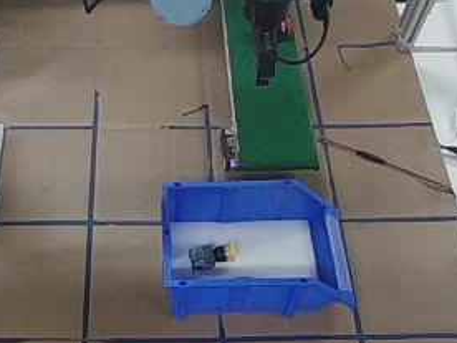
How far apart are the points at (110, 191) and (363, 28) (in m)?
0.745
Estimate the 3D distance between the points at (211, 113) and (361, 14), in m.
0.490
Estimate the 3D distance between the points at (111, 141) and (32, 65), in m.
0.292
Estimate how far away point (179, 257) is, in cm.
110.6
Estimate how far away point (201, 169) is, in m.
1.239
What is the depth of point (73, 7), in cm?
148.9
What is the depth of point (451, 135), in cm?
137.5
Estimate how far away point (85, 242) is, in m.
1.156
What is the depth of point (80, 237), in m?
1.162
